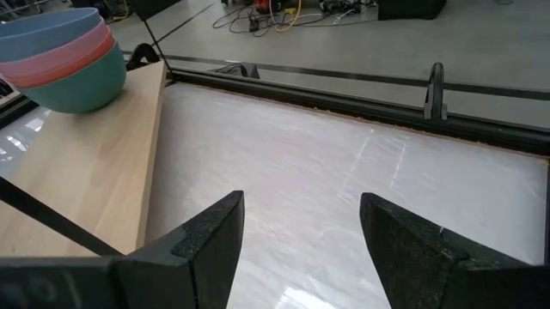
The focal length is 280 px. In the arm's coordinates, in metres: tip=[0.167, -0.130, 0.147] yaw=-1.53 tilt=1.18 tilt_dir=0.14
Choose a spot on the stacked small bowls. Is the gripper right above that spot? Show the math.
Stacked small bowls: at (59, 56)
Spot straight below the gripper: below the picture
Offset right in the picture ≈ -0.302 m
Offset up in the picture ≈ 0.278 m
Picture right, in the arm's axes = (cos(yaw), sin(yaw)) = (cos(-1.53), sin(-1.53)) = (0.041, -0.999)
Picture up, in the arm's axes = (-sin(yaw), cos(yaw)) = (0.999, 0.041)
Move = offset right × picture right + offset up × picture up = -0.302 × (0.041, -0.999) + 0.278 × (0.999, 0.041) = (0.265, 0.313) m
Goal = tip + move = (0.167, -0.130) + (0.265, 0.313) = (0.432, 0.183) m
Distance to move = √(0.265² + 0.313²) = 0.410 m
Lined up (within 0.02 m)? 0.410 ≥ 0.02, so no
